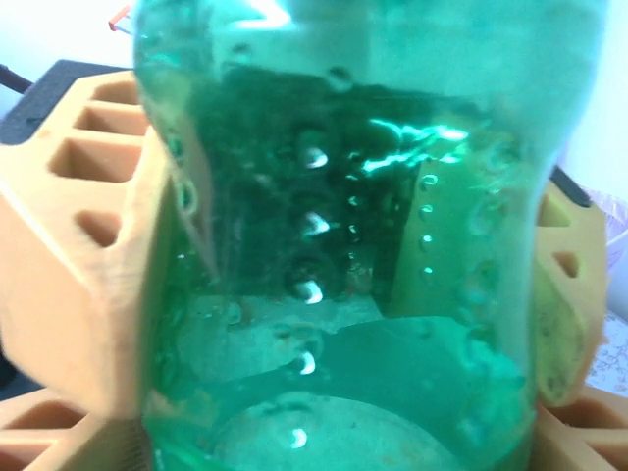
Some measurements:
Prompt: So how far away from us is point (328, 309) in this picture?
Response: 6.2 cm.

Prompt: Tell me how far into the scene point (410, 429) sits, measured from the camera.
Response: 6.3 cm.

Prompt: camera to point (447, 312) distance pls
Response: 6.4 cm.

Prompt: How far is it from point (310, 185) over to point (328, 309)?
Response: 2.0 cm.

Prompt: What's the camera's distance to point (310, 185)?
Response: 5.9 cm.

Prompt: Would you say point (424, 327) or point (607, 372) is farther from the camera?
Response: Point (607, 372).

